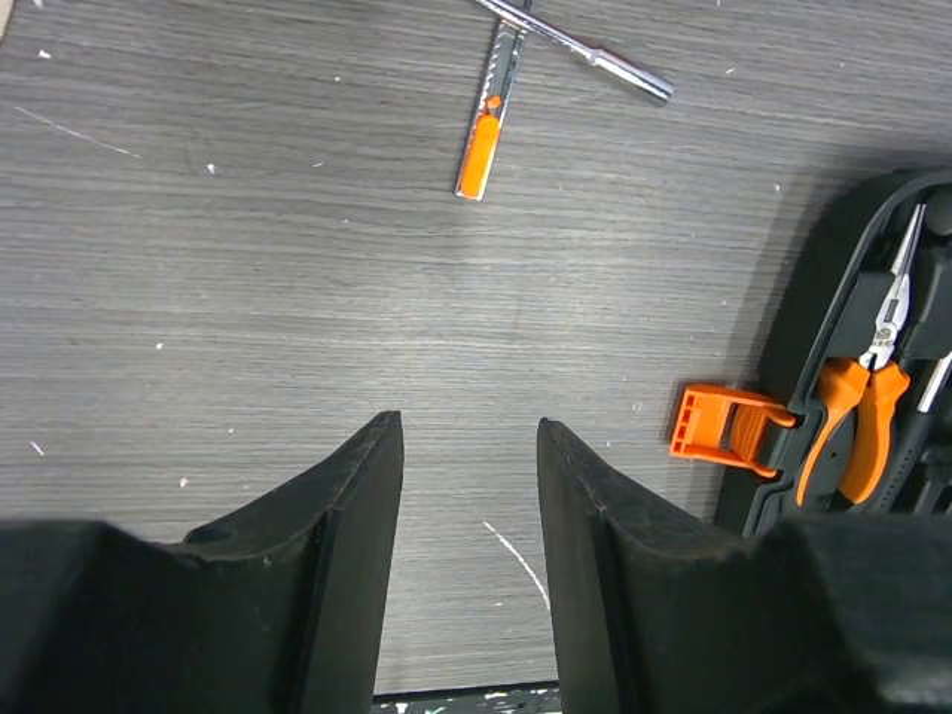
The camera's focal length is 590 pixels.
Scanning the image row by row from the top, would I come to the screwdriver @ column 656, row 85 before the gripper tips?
yes
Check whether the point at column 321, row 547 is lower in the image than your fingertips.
yes
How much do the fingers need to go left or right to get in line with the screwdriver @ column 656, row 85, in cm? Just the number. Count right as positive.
+7.0
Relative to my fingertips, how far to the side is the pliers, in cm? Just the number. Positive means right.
+18.6
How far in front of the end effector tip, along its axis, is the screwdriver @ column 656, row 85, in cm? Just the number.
13.8
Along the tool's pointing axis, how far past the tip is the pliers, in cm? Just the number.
8.2
